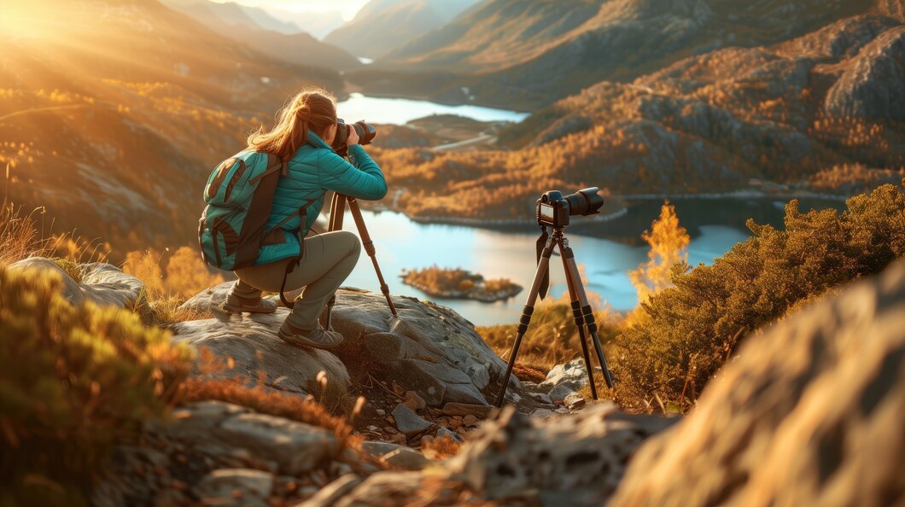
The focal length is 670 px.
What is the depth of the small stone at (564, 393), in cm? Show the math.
Endpoints: (552, 402), (573, 385)
True span ≈ 33.9 cm
Apparent span = √((573 - 552)² + (402 - 385)²) = 27 px
Distance from the camera = focal length · true span / apparent span = 670 · 33.9 / 27 = 841.2 cm
